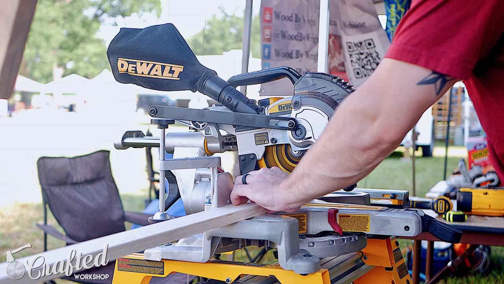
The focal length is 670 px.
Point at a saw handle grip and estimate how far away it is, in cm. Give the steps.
Location: (264, 76)
Endpoints: (227, 81), (299, 72)
Span in the image = sqrt((299 - 227)^2 + (81 - 72)^2) = 73 px
True span ≈ 13.4 cm
Distance = focal length * true span / span in the image = 670 * 13.4 / 73 = 123.0 cm
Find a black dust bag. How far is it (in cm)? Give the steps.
Location: (156, 59)
Endpoints: (109, 46), (215, 74)
Span in the image = sqrt((215 - 109)^2 + (74 - 46)^2) = 110 px
True span ≈ 19.3 cm
Distance = focal length * true span / span in the image = 670 * 19.3 / 110 = 117.6 cm
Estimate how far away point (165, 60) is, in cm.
117.6
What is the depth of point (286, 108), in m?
1.189
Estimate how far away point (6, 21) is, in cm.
128.7
